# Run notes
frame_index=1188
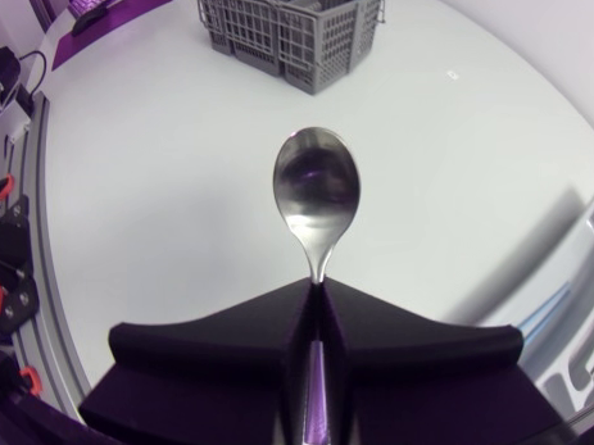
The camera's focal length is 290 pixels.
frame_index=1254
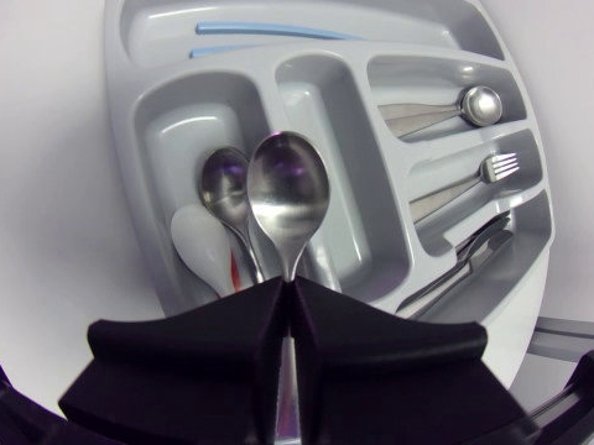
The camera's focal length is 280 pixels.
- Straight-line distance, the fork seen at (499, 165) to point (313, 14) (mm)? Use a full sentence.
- The distance separating the fork seen at (499, 165) and point (313, 14) is roughly 233 millimetres.
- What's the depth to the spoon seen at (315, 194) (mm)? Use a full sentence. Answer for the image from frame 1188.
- In camera coordinates, the spoon seen at (315, 194) has a depth of 102 millimetres.
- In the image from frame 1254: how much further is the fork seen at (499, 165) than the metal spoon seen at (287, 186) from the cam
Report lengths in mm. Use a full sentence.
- From the camera, the fork seen at (499, 165) is more distant than the metal spoon seen at (287, 186) by 136 millimetres.
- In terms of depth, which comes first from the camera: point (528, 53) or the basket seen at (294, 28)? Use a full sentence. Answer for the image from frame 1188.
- Between point (528, 53) and the basket seen at (294, 28), the one closer to the camera is the basket seen at (294, 28).
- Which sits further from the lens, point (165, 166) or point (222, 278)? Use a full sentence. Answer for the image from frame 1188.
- In terms of distance to the camera, between point (222, 278) and point (165, 166) the larger belongs to point (165, 166).
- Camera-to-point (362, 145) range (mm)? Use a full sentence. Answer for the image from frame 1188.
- Along the camera's viewing axis, point (362, 145) is 308 millimetres out.
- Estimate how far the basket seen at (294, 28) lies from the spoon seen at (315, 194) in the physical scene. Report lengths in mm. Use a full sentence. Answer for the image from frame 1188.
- Going straight from the spoon seen at (315, 194) to the basket seen at (294, 28) covers 242 millimetres.
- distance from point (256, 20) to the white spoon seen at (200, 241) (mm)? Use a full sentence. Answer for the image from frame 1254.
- Point (256, 20) and the white spoon seen at (200, 241) are 149 millimetres apart.
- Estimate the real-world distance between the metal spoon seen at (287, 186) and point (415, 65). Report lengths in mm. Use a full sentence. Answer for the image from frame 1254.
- Going straight from the metal spoon seen at (287, 186) to point (415, 65) covers 139 millimetres.
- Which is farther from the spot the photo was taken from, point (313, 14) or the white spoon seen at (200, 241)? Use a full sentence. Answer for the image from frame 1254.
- Out of point (313, 14) and the white spoon seen at (200, 241), the one further from the camera is point (313, 14).
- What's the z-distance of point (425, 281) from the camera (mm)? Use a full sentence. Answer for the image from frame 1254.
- Point (425, 281) sits 139 millimetres from the camera.
